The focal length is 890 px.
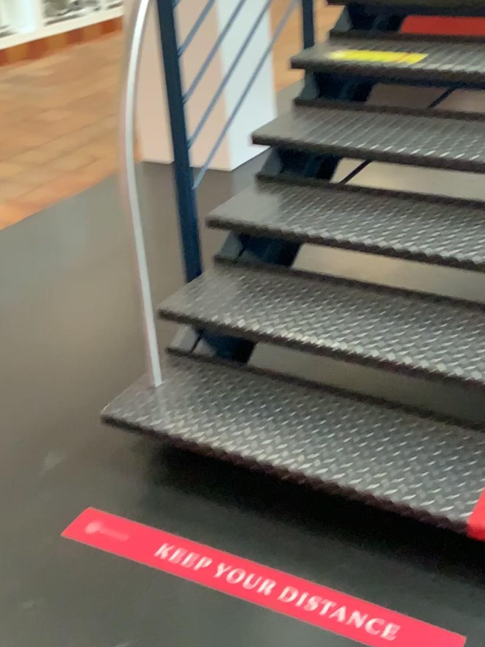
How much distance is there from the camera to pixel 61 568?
211 cm

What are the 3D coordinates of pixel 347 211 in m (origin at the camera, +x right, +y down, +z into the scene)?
(0.30, -0.32, 2.56)

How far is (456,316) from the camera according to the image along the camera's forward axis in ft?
7.73

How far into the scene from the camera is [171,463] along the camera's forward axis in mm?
2424

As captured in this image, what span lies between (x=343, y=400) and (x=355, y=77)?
3.72 ft

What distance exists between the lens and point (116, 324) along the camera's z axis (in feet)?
10.3

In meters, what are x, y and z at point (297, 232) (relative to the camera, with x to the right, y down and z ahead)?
(0.16, -0.27, 2.58)

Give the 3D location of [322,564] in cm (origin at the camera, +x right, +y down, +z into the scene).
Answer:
(18, 54, 204)

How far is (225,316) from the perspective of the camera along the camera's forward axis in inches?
93.0

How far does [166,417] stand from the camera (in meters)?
2.37

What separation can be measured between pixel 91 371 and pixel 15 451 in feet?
1.43

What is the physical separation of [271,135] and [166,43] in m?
0.67

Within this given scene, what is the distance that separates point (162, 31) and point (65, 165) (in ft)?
8.76

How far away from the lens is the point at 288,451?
2158mm

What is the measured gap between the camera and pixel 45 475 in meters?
2.41

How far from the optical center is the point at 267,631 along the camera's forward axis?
1887 millimetres
